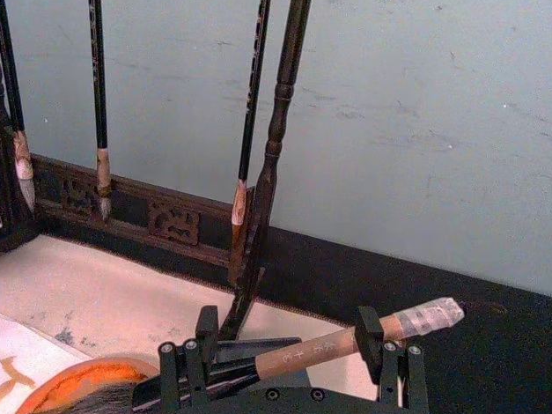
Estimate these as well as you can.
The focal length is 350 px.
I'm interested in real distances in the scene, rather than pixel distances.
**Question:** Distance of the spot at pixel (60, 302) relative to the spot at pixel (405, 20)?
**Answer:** The distance is about 42.5 centimetres.

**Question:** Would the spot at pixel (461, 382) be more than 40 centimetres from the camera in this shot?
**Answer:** nope

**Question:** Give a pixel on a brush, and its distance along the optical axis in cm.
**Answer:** (318, 348), 17.1 centimetres

